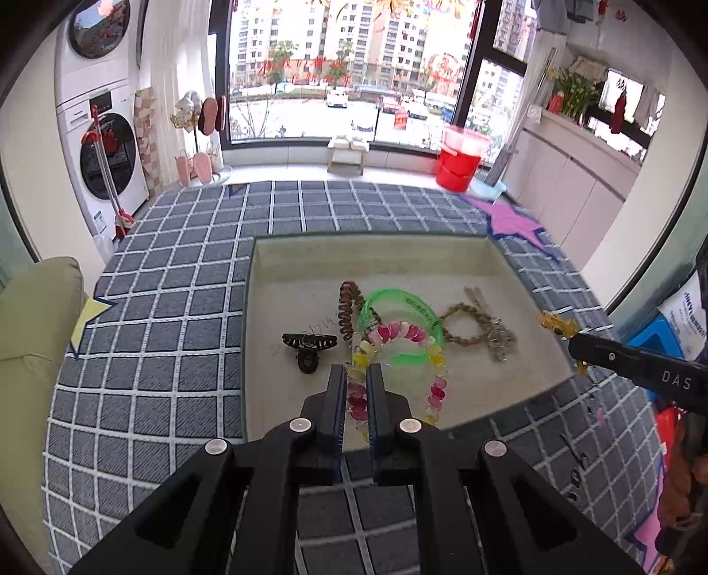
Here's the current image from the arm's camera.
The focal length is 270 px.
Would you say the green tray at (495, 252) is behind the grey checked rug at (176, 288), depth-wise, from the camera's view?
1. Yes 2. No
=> 1
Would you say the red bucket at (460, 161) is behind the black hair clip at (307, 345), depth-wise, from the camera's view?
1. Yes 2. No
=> 1
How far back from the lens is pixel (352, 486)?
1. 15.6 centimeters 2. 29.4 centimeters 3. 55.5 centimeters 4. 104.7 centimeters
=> 1
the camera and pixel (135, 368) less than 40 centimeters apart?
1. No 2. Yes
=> 2
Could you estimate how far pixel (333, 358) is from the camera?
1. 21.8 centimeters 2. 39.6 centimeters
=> 1
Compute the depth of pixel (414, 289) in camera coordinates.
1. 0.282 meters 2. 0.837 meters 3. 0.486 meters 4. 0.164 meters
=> 1
